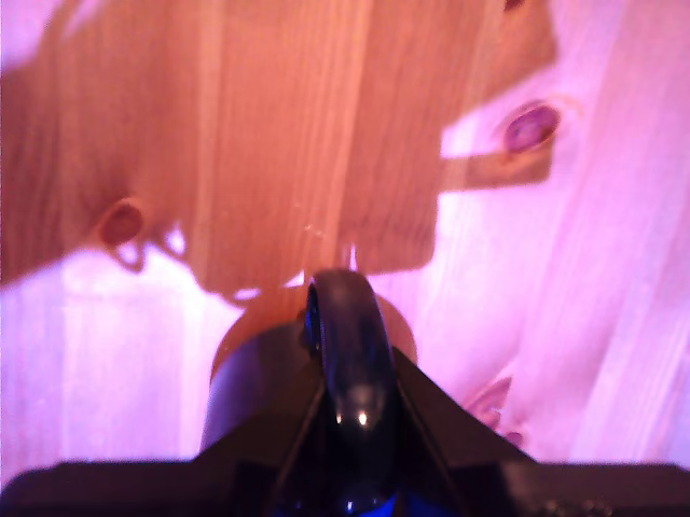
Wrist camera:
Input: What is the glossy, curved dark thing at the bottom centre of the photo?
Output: A handle-like loop
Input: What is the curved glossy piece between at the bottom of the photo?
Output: It is between the two dark gripper jaws.
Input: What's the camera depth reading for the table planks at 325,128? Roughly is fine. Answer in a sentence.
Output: In camera coordinates, the table planks at 325,128 has a depth of 18 centimetres.
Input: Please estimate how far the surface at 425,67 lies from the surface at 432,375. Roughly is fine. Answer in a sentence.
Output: In the real scene, the surface at 425,67 and the surface at 432,375 are separated by 13 centimetres, point to point.
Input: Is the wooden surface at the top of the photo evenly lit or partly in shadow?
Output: It is partly in shadow, with bright patches around the dark area.
